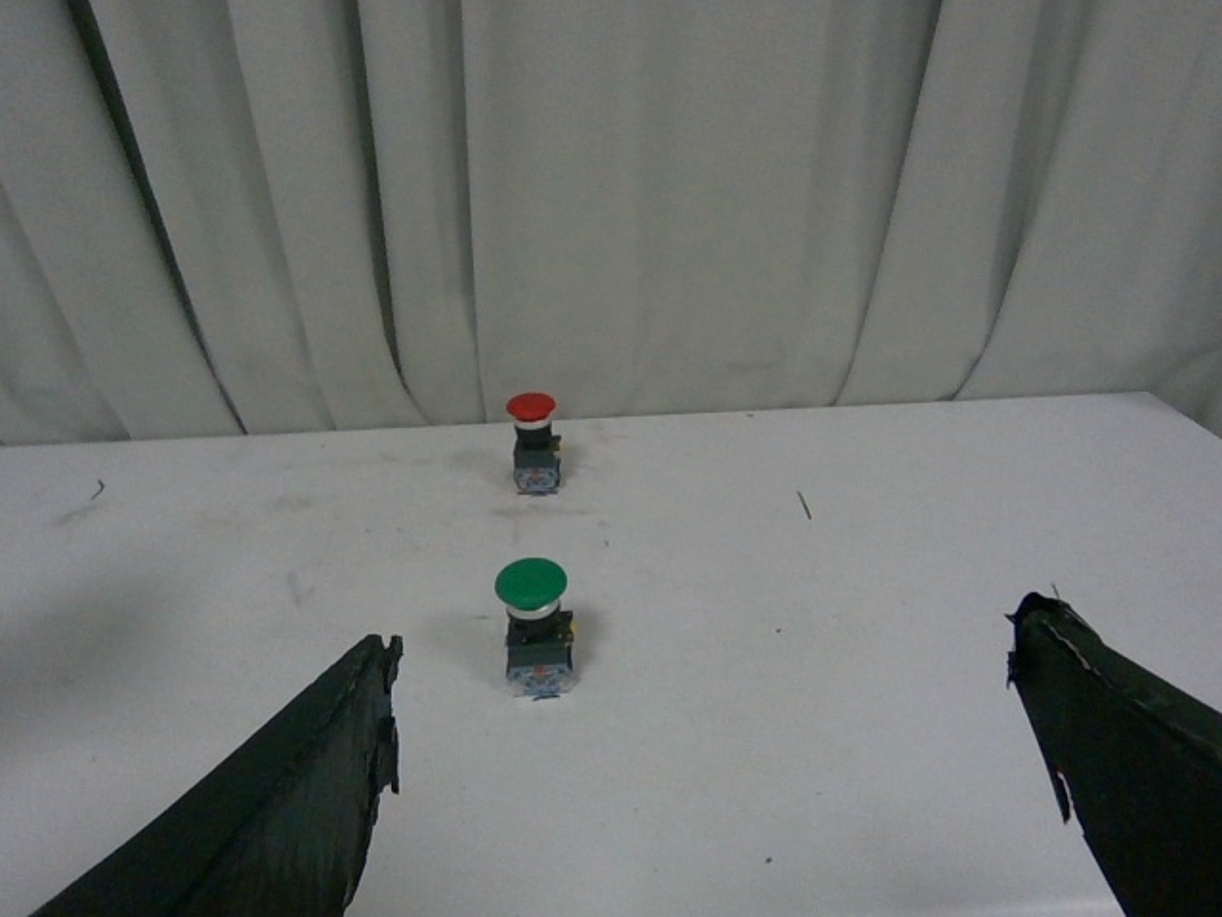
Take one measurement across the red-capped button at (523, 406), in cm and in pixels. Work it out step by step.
Actual span: about 3.7 cm
Edges: (506, 406), (554, 406)
Span in pixels = 554 - 506 = 48 px
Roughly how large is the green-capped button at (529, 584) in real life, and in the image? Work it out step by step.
Actual span: about 3.8 cm
Edges: (495, 584), (566, 584)
Span in pixels = 566 - 495 = 71 px
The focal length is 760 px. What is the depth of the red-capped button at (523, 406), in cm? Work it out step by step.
Distance from the camera = focal length * actual span / span in pixels = 760 * 3.7 / 48 = 58.6 cm
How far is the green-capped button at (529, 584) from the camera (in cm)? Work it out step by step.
Distance from the camera = focal length * actual span / span in pixels = 760 * 3.8 / 71 = 40.7 cm
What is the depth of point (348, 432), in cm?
71.6
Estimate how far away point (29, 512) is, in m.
0.616
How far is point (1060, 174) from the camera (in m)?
0.603
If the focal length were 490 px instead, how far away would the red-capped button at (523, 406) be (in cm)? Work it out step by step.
Distance from the camera = focal length * actual span / span in pixels = 490 * 3.7 / 48 = 37.8 cm
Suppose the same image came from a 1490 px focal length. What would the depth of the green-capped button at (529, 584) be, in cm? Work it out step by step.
Distance from the camera = focal length * actual span / span in pixels = 1490 * 3.8 / 71 = 79.7 cm
